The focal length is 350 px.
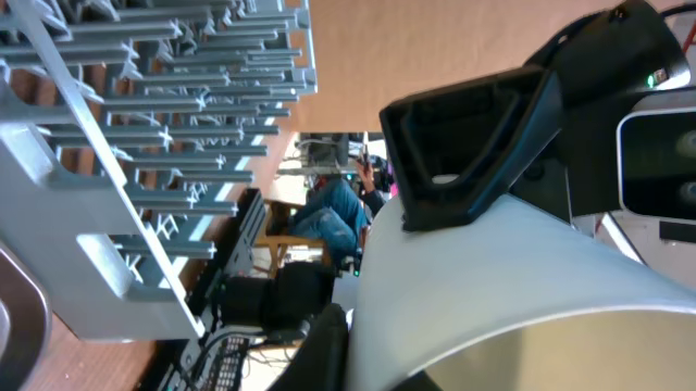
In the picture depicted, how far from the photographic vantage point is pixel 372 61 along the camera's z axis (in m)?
0.783

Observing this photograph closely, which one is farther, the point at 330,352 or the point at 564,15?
the point at 564,15

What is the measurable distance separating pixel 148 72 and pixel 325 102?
0.563 metres

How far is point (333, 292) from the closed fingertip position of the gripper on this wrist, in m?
0.328

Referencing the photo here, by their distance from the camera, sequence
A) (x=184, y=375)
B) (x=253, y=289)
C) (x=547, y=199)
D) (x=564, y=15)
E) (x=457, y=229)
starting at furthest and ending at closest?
(x=564, y=15)
(x=253, y=289)
(x=184, y=375)
(x=547, y=199)
(x=457, y=229)

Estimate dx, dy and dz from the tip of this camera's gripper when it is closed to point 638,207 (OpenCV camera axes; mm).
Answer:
(121, -29, 50)

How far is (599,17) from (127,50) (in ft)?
0.834

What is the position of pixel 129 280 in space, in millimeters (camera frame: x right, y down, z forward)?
(-153, 59, 242)

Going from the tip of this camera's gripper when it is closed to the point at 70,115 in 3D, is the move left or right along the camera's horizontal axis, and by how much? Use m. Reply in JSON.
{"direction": "left", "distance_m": 0.126}

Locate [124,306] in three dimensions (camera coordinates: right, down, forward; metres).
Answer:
(-0.157, 0.077, 0.243)

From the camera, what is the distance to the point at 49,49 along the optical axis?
0.465 feet

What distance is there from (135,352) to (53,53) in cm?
29.0

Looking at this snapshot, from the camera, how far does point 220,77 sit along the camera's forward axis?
0.314 m

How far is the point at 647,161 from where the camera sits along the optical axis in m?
0.139

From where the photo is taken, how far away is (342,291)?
1.344ft

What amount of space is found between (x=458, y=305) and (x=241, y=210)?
51.2 cm

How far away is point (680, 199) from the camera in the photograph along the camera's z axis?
132mm

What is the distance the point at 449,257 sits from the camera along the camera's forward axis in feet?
0.260

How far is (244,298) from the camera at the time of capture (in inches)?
16.92

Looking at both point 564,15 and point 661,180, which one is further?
point 564,15

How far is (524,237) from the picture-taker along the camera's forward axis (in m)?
0.078

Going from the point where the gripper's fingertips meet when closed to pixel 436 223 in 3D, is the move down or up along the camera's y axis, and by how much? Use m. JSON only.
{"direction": "up", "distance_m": 0.026}

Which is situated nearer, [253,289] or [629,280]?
[629,280]

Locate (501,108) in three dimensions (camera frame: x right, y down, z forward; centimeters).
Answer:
(5.0, -2.9, 11.7)

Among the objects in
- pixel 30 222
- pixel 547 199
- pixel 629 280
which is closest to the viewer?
pixel 629 280

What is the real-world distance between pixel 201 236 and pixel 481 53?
2.180 feet

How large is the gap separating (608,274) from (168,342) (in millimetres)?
416
